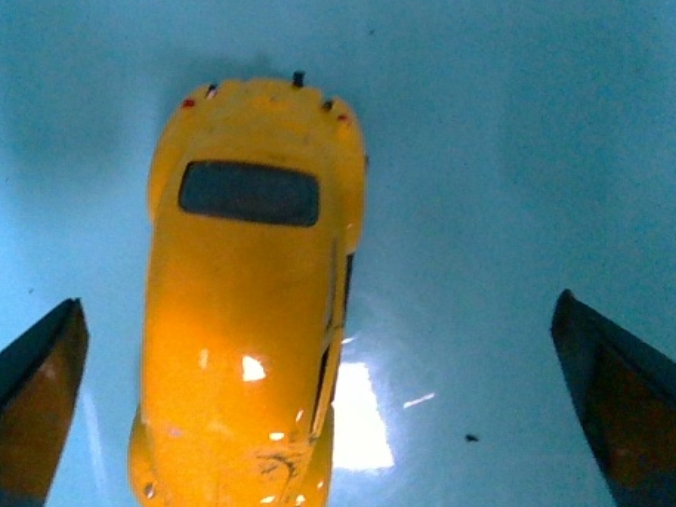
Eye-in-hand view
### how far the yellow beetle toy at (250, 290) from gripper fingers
11 millimetres

